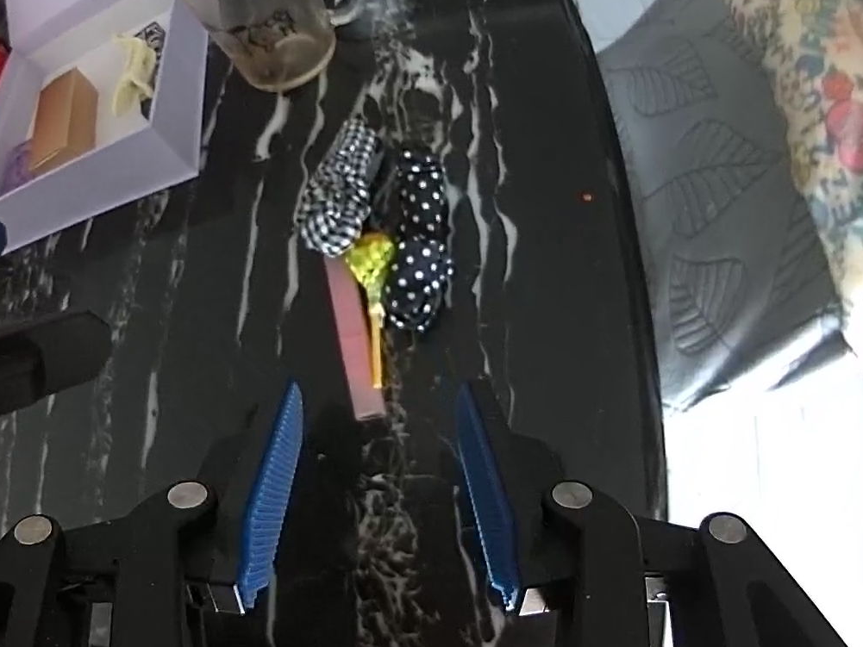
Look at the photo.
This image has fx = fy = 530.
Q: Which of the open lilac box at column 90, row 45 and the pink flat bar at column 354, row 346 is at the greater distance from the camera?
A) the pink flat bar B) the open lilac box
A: B) the open lilac box
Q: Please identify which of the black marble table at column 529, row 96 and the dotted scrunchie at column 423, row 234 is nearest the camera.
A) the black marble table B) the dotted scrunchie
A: B) the dotted scrunchie
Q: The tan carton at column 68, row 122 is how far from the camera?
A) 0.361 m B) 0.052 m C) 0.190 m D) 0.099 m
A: A) 0.361 m
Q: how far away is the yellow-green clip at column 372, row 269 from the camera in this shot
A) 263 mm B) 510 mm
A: A) 263 mm
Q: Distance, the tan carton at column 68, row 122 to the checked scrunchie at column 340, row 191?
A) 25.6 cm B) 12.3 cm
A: A) 25.6 cm
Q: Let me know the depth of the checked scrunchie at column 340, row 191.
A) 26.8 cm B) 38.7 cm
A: A) 26.8 cm
